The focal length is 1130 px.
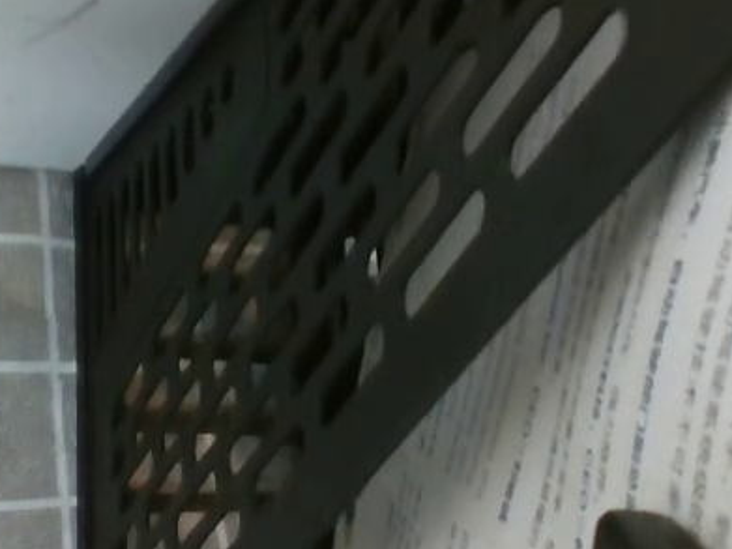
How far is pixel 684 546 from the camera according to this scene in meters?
0.10

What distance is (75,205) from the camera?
37.9cm

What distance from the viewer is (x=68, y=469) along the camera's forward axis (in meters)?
0.35

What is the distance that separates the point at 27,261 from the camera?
36.9 centimetres
